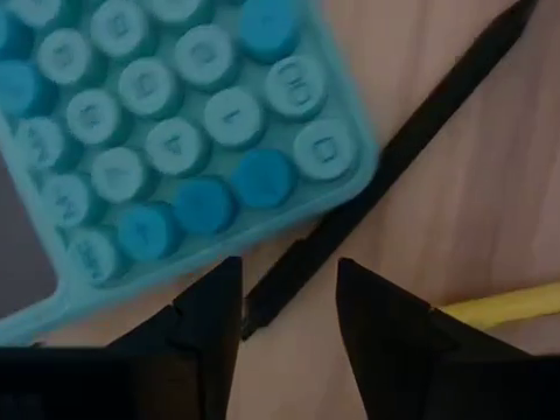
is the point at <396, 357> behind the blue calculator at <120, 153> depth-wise No
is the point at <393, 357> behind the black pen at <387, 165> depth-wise No
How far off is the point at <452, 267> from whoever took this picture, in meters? 0.130 m
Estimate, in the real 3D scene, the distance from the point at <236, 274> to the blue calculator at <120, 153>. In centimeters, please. 5.3 cm
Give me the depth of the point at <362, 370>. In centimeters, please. 8.8 cm
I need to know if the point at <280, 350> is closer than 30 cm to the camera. Yes
